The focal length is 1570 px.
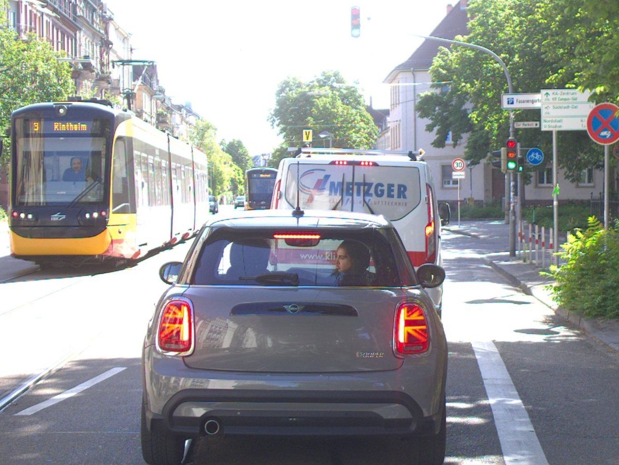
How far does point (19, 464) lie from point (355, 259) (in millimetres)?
2258

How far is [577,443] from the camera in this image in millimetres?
10108

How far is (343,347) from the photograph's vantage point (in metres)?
8.38

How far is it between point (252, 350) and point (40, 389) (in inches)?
185

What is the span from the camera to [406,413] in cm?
825

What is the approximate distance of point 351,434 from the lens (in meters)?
8.27

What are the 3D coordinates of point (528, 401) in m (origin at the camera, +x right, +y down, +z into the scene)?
(1.70, 1.30, 12.14)

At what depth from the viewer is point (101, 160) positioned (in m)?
33.3

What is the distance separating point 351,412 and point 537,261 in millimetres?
28419

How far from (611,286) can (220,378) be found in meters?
12.7

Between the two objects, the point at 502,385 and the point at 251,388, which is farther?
the point at 502,385

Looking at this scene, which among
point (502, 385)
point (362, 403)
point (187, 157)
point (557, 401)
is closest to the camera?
point (362, 403)

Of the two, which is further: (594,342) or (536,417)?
(594,342)

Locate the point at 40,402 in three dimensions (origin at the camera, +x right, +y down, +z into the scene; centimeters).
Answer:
(-202, 127, 1186)

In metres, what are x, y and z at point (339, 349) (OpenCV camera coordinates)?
(0.16, 0.62, 8.33)

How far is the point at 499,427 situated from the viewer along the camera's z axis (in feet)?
35.2

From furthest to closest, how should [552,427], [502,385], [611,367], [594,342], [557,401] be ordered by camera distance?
1. [594,342]
2. [611,367]
3. [502,385]
4. [557,401]
5. [552,427]

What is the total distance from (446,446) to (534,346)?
8.48m

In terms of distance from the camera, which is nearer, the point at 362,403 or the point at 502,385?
the point at 362,403

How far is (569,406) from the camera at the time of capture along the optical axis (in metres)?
11.9

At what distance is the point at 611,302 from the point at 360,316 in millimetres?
12144

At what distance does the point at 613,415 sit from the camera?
1166cm

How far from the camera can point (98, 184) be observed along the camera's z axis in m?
32.0
